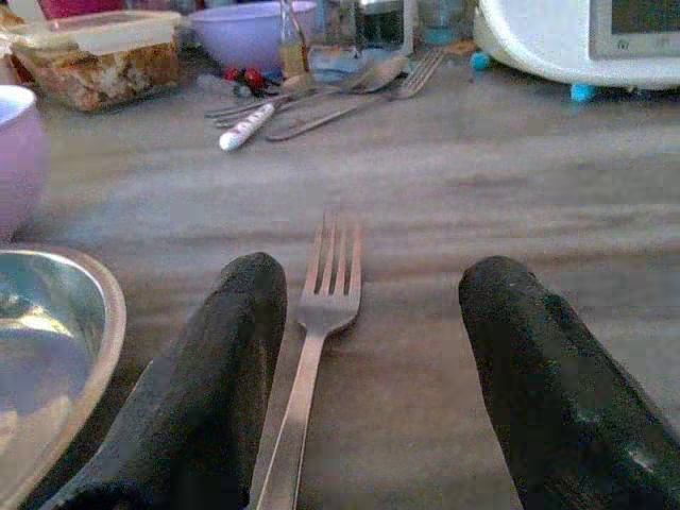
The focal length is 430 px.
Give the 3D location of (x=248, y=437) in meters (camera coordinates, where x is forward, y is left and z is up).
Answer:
(0.070, 0.015, -0.030)

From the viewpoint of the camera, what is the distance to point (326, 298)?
14.9 cm

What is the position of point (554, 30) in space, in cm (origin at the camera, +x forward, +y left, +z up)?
(30.9, -15.5, 16.0)

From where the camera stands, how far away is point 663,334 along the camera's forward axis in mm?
127

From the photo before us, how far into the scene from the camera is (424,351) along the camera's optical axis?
0.127m

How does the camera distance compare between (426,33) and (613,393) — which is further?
(426,33)

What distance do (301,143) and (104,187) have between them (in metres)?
0.118

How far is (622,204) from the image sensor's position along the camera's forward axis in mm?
187

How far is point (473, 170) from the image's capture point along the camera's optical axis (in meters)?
0.224

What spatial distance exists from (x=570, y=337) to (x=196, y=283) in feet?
0.431

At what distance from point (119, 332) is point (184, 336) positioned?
6.2 centimetres

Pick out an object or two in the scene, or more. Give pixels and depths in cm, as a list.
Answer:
- steel fork [316,319]: 14.0 cm

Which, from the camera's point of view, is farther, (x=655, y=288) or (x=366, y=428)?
(x=655, y=288)

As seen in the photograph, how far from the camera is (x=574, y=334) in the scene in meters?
0.068

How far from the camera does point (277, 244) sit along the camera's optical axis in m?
0.180

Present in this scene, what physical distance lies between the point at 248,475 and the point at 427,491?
44 mm

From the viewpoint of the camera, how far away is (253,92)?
1.257 feet

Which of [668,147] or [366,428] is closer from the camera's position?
[366,428]
